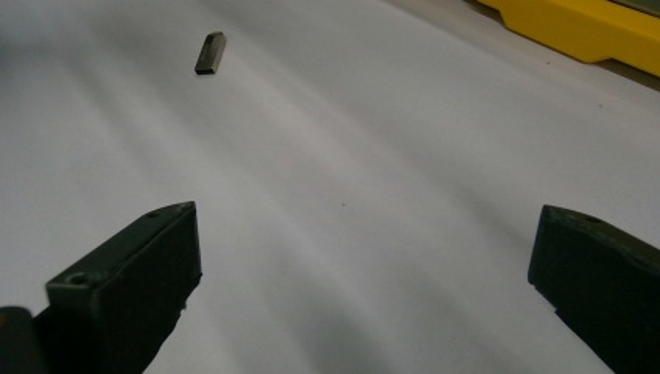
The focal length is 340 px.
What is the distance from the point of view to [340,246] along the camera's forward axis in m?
0.142

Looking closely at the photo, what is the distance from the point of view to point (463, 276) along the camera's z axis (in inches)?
5.11

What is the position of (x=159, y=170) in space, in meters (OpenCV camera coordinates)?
(-0.088, -0.008, 0.174)

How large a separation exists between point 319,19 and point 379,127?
4.10 inches

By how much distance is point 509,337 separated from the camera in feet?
0.384

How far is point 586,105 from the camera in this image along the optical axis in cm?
16.7

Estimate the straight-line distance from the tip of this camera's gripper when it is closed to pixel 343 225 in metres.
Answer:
0.036

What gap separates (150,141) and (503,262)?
0.602 ft

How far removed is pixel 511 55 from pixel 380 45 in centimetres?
7.5

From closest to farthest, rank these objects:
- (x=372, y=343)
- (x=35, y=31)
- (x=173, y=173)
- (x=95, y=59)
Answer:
1. (x=372, y=343)
2. (x=173, y=173)
3. (x=95, y=59)
4. (x=35, y=31)

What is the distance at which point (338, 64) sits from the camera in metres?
0.202

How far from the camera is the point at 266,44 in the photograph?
8.67 inches

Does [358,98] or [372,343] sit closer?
[372,343]

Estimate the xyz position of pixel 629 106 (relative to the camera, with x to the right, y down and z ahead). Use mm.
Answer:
(146, -39, 163)

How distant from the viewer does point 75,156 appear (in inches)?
7.31

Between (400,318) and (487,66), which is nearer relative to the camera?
(400,318)

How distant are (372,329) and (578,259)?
0.072 m

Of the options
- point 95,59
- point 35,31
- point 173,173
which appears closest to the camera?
point 173,173

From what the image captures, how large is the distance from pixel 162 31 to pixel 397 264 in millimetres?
231

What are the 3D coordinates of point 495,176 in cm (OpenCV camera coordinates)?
(7.5, -0.4, 15.1)

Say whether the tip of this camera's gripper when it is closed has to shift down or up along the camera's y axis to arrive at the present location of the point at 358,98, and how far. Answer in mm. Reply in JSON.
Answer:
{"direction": "up", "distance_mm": 55}

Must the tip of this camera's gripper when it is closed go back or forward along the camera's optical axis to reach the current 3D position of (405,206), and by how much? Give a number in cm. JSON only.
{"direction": "forward", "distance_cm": 3.6}

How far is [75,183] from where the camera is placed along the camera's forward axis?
0.176m

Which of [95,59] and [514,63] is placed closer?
[514,63]

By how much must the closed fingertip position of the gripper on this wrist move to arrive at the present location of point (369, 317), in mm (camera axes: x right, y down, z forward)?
(6, 42, 13)

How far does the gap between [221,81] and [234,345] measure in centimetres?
14.9

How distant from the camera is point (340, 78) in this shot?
0.642 ft
